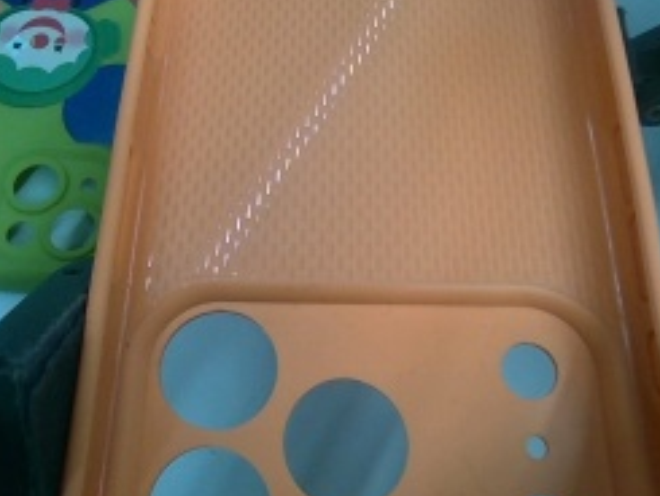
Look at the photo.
### please estimate depth for pixel [416, 179]
I need it in inches.
Around 3.4 inches.

### please estimate depth for pixel [278, 47]
I need it in inches.
Around 3.7 inches.

### please estimate depth for pixel [405, 270]
I need it in inches.
Around 3.2 inches.

### please estimate depth for pixel [645, 440]
I need it in inches.
Around 2.8 inches.

### please estimate depth for pixel [90, 335]
I need it in inches.
Around 2.7 inches.

### please estimate depth for pixel [281, 246]
I need it in inches.
Around 3.2 inches.

### At what distance from the camera does pixel [284, 181] appear, in inches?
Depth: 3.3 inches.

